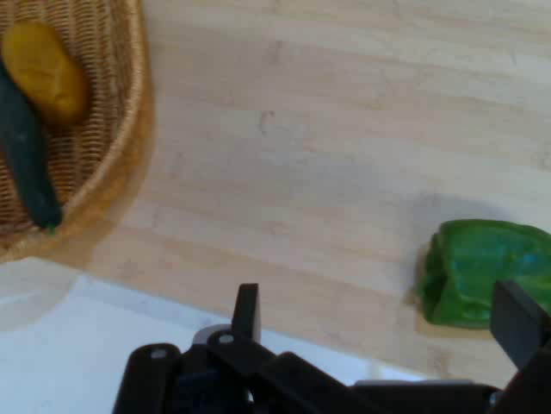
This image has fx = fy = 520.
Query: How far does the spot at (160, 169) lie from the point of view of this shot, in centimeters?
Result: 43.7 cm
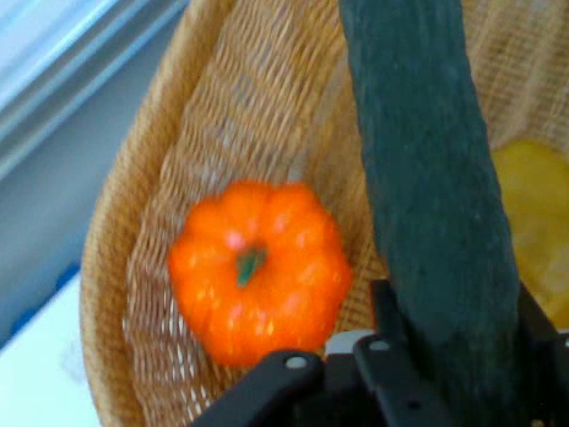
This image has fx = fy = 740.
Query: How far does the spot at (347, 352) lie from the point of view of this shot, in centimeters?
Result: 14.5 cm
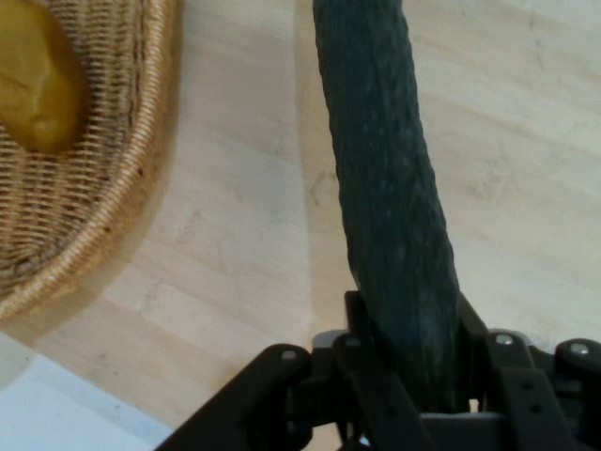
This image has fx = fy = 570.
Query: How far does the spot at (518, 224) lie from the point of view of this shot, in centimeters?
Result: 31.6 cm
